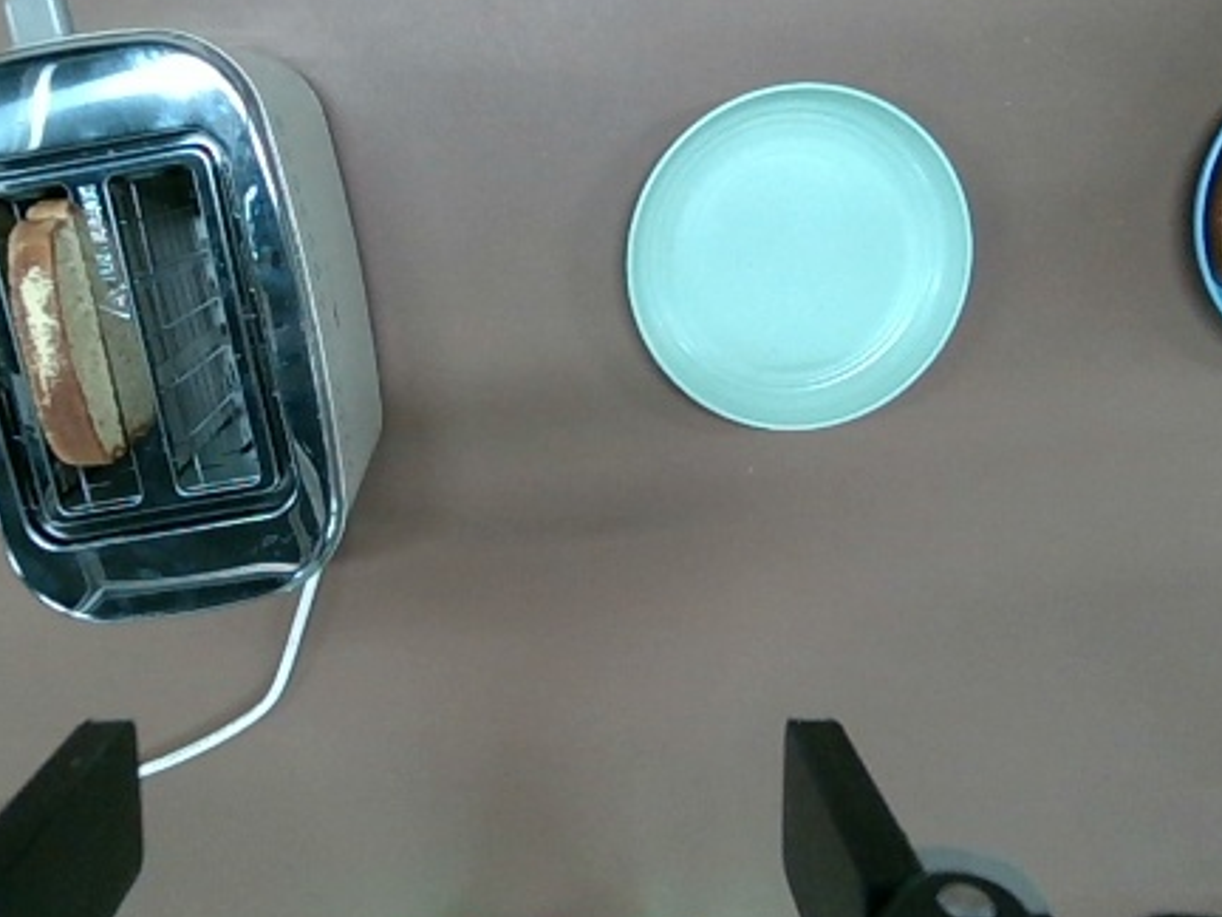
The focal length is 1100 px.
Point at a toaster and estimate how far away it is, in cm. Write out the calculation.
Position in the image: (190, 154)
Opposite edges: (91, 34), (217, 603)
Apparent size = √((217 − 91)² + (603 − 34)²) = 583 px
Physical size ≈ 24.5 cm
Depth = focal length × physical size ÷ apparent size = 1100 × 24.5 ÷ 583 = 46.2 cm
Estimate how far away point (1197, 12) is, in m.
0.62
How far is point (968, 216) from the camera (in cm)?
64.1
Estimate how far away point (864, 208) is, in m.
0.63
